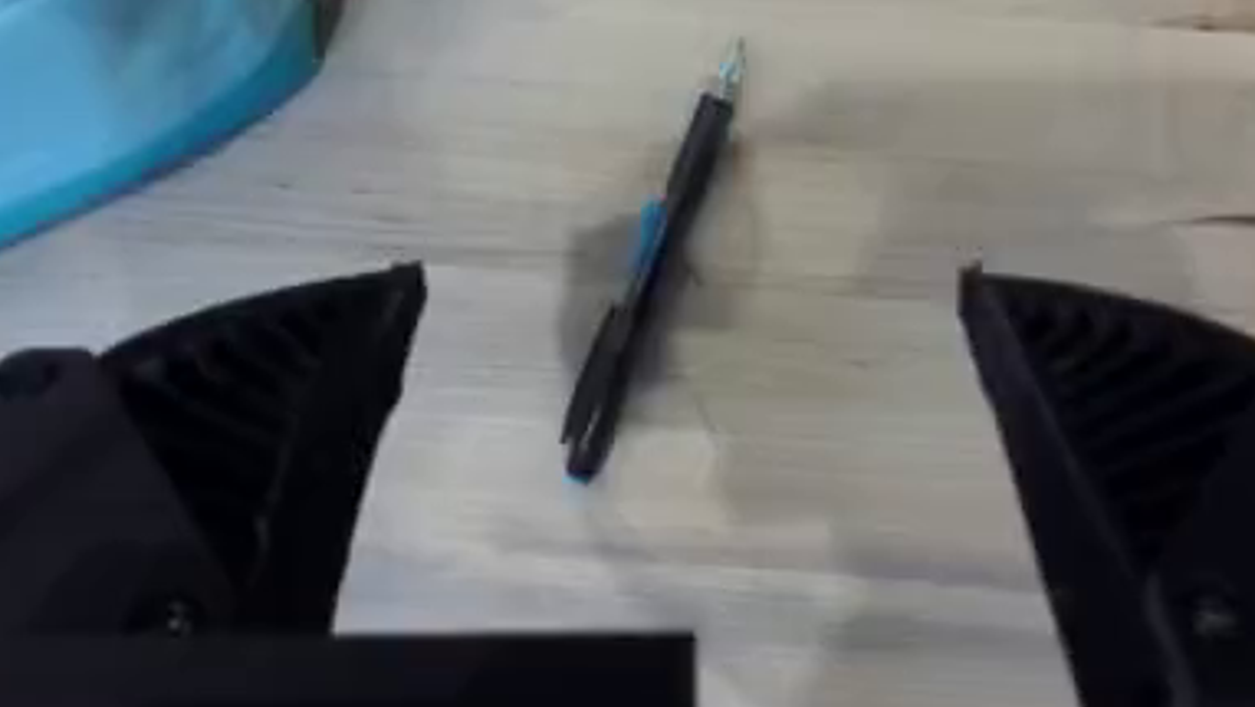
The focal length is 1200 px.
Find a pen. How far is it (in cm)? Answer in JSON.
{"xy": [671, 212], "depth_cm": 37.7}
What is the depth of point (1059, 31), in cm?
37.9
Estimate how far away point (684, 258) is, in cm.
38.5
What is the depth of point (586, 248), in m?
0.386
